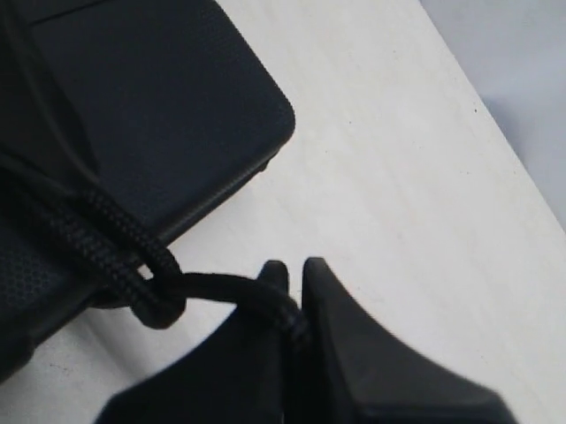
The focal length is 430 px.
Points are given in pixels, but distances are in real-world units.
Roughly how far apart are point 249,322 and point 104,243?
2.26 inches

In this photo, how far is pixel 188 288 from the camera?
0.376 feet

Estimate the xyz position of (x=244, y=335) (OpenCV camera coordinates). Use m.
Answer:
(-0.007, 0.026, 0.080)

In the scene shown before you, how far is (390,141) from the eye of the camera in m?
0.317

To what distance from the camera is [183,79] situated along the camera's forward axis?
0.159 metres

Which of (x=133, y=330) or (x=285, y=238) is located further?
(x=285, y=238)

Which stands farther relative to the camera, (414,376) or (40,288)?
(40,288)

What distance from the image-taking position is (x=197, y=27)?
16.9 cm

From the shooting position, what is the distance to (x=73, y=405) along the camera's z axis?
0.532 ft

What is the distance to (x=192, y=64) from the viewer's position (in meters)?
0.163

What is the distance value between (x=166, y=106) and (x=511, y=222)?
326 millimetres

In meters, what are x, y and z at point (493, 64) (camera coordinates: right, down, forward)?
(0.181, -0.111, 0.376)

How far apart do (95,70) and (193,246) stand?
3.71 inches

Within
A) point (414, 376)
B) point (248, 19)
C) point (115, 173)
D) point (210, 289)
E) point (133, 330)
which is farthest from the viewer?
point (248, 19)

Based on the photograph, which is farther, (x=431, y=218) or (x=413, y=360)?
(x=431, y=218)

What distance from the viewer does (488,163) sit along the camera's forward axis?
0.381 m

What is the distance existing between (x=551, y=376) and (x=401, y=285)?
0.538 ft

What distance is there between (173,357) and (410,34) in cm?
32.2

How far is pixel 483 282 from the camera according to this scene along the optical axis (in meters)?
0.323

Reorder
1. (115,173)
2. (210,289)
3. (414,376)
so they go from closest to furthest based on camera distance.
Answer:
(414,376) < (210,289) < (115,173)

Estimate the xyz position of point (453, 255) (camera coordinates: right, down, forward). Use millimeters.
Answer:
(123, 44, 314)

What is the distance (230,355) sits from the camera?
0.072 meters

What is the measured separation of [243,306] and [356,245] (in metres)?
0.181
